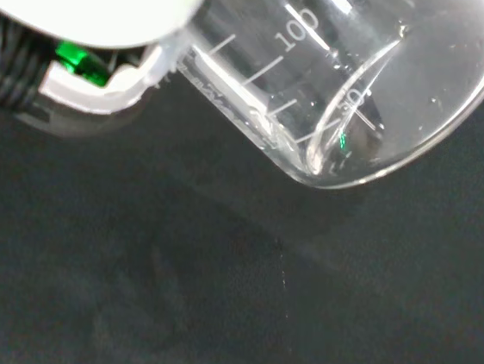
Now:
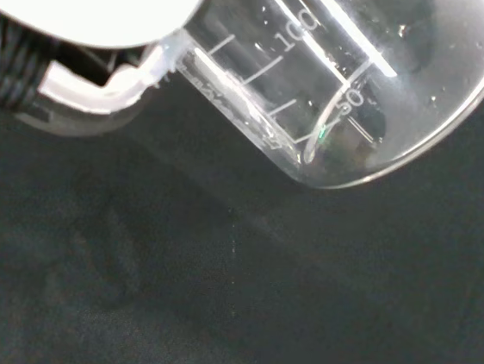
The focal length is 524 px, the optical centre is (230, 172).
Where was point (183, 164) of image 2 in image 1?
[223, 195]
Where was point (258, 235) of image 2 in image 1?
[309, 264]
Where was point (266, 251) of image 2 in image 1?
[319, 280]
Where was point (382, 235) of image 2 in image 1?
[446, 255]
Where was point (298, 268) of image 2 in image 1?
[356, 297]
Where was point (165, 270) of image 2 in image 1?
[214, 306]
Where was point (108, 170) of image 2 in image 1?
[148, 206]
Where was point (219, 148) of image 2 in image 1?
[258, 176]
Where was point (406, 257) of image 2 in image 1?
[477, 278]
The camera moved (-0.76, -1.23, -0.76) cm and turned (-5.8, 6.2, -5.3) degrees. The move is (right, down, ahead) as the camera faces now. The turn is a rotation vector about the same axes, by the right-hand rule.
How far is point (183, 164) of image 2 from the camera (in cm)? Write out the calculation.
Same point in image 1: (223, 195)
Lens distortion: small
With the camera's turn undone = (223, 195) rotated by (5.8, -6.2, 5.3) degrees = (166, 139)
Shift in y = 139 - 164 = -25 px
Pixels from centre = 139 - 172 = -33 px
Depth = (focal length * move down - pixels from centre * move ahead) / shift = (524 * (-1.23) - (-33) * (-0.76)) / (-25) = (-644.52 - 25.08) / (-25) = -669.6 / (-25) = 26.8 cm
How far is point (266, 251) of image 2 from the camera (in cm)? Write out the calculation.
Same point in image 1: (319, 280)
Lens distortion: small
With the camera's turn undone = (319, 280) rotated by (5.8, -6.2, 5.3) degrees = (253, 230)
Shift in y = 230 - 251 = -21 px
Pixels from centre = 230 - 172 = 58 px
Depth = (focal length * move down - pixels from centre * move ahead) / shift = (524 * (-1.23) - 58 * (-0.76)) / (-21) = (-644.52 - (-44.08)) / (-21) = -600.44 / (-21) = 28.6 cm
